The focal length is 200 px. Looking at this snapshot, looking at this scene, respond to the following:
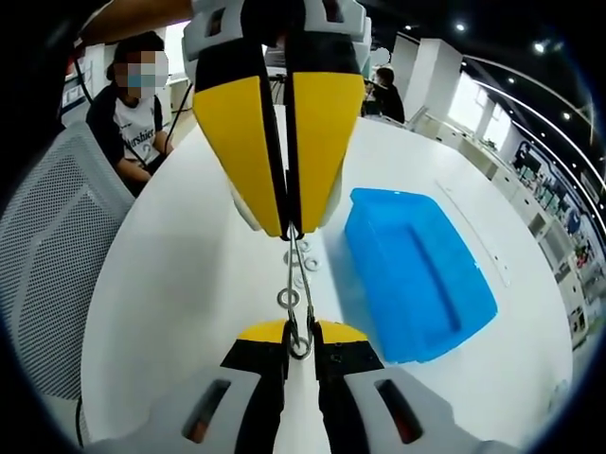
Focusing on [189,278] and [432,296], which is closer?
[189,278]

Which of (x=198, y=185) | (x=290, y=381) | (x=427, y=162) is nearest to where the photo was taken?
(x=290, y=381)

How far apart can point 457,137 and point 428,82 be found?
1.578m

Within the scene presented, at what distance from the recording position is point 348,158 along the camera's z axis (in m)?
0.367

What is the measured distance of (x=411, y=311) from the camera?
0.163 m

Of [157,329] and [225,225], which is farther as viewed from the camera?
[225,225]

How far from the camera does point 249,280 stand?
16.6cm

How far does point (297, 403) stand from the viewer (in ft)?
0.336

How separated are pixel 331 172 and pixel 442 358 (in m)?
0.203

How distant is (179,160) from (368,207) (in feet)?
1.032

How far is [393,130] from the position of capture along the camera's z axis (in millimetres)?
646

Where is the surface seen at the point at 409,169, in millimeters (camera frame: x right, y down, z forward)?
(236, -140, 393)

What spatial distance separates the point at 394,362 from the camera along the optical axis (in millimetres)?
128

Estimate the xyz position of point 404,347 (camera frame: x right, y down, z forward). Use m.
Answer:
(0.069, 0.080, 0.109)

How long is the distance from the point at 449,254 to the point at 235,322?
8.92 inches

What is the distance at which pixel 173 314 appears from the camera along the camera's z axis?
12.9cm

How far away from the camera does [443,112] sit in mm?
2899
